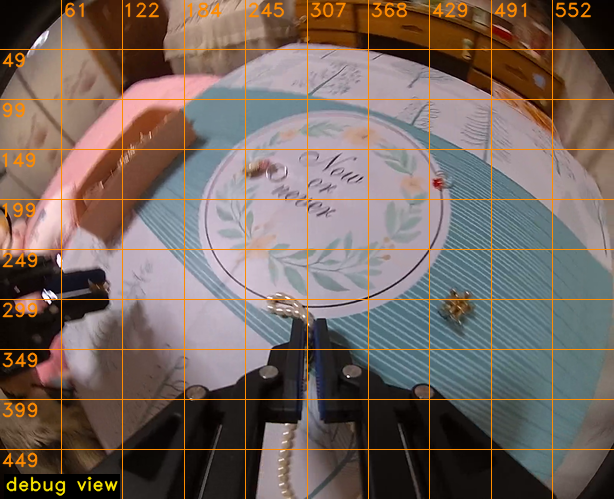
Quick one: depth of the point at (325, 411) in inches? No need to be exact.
3 inches
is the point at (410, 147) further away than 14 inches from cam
Nope
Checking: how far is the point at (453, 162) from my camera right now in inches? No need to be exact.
6 inches
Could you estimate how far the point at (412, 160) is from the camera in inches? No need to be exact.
7 inches
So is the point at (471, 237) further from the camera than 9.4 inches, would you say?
Nope
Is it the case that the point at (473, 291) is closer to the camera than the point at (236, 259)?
Yep
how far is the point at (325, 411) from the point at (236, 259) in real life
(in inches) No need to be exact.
5 inches
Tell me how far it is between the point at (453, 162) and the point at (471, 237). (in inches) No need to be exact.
3 inches
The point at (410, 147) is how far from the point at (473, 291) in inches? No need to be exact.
5 inches
